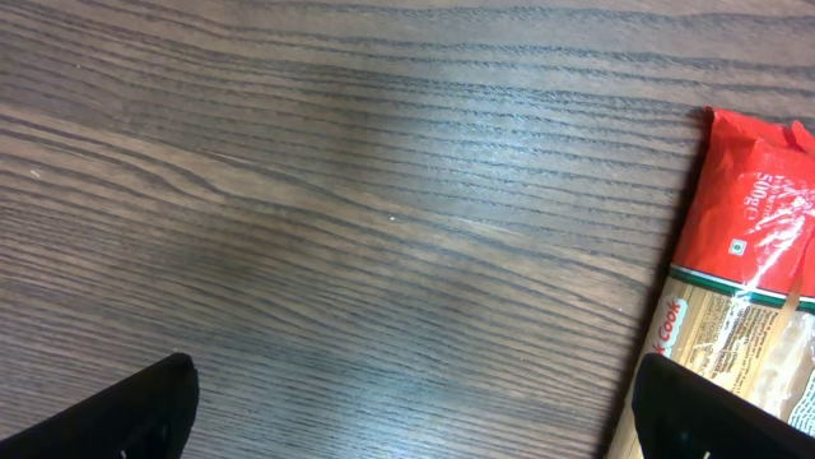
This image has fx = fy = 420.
How far are you from the pasta packet? Measure from the fingertips. Spell it out. -> Fifteen centimetres.
